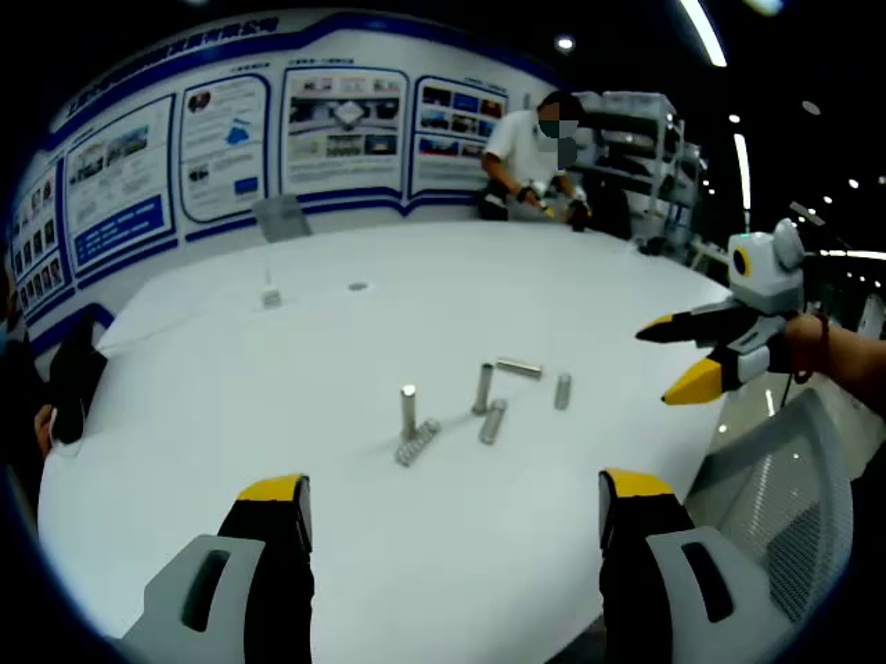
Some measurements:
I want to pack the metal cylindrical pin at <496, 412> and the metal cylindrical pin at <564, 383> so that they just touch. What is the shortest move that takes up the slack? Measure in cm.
About 6 centimetres.
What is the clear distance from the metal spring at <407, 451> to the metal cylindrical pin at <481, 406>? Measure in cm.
About 4 centimetres.
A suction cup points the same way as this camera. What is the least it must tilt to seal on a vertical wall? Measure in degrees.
About 31 degrees.
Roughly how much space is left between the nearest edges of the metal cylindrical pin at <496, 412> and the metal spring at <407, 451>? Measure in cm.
About 4 centimetres.
